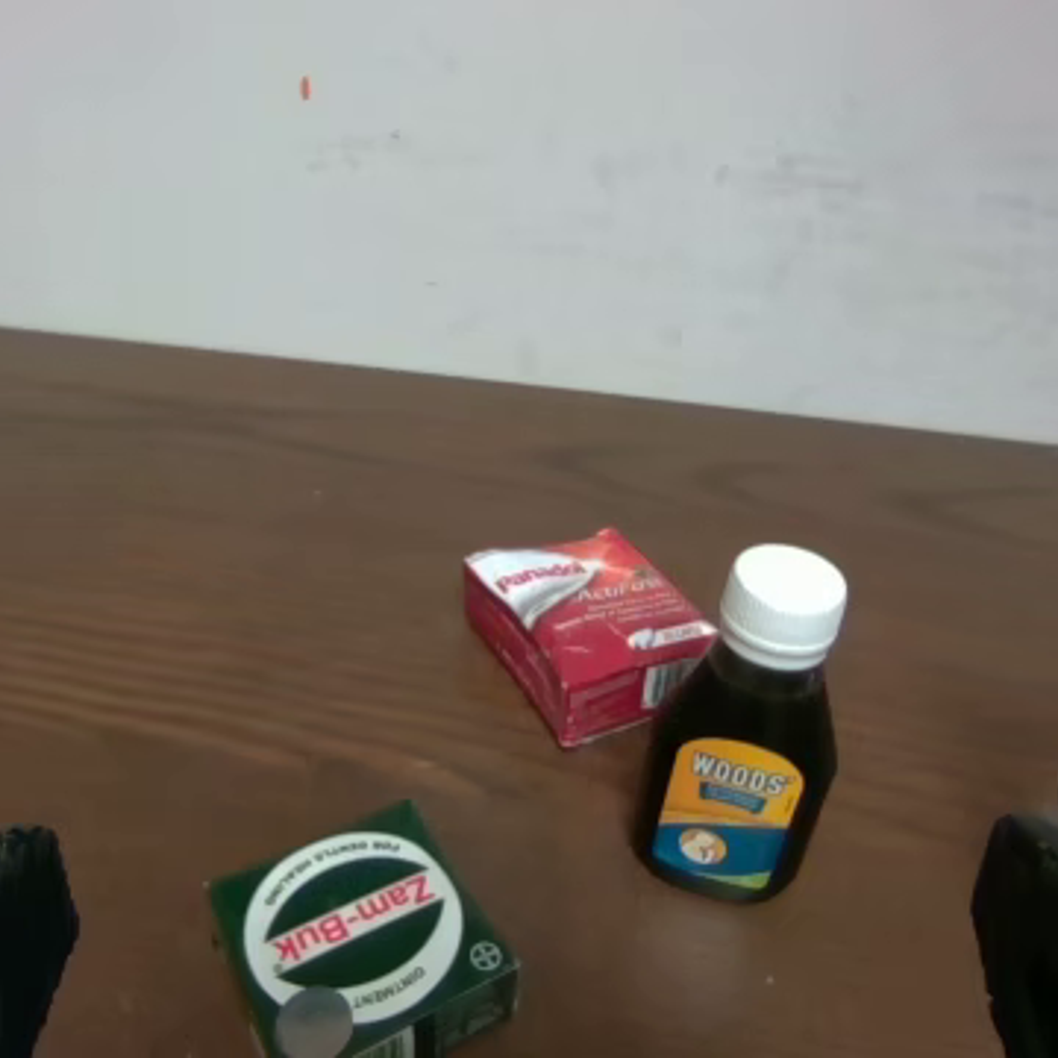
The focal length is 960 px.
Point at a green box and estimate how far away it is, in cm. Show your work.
Location: (348, 921)
Edge pixels: (248, 1001), (475, 905)
Span in the image = sqrt((475 - 248)^2 + (1001 - 905)^2) = 246 px
Real span ≈ 6.1 cm
Depth = focal length * real span / span in the image = 960 * 6.1 / 246 = 23.8 cm
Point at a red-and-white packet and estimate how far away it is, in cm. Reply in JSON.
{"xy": [595, 633], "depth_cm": 34.4}
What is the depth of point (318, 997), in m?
0.23
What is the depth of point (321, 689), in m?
0.36
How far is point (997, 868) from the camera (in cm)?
9.2
